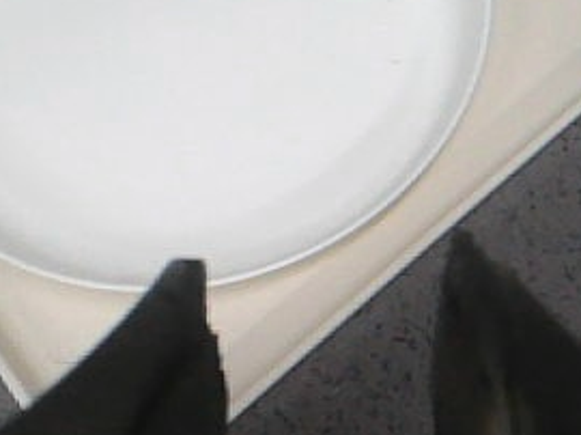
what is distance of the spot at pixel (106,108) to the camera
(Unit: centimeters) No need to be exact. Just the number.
32

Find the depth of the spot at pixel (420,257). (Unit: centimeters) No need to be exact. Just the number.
30

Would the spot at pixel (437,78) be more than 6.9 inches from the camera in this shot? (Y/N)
Y.

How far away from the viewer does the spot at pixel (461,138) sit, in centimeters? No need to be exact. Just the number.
31

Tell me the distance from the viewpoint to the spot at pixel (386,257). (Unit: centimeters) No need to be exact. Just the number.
29

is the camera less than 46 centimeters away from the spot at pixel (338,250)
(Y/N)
Y.

